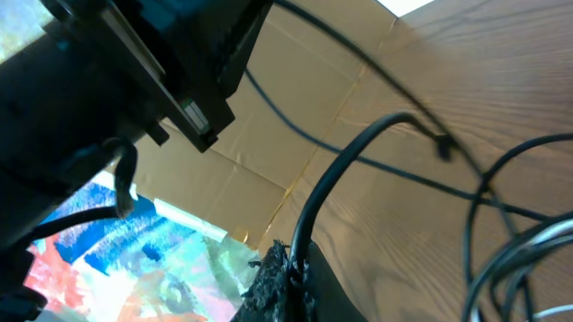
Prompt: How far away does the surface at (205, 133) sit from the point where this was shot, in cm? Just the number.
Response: 15.2

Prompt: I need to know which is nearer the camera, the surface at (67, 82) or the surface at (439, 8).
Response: surface at (67, 82)

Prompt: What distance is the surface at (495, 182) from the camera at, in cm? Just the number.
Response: 32.8

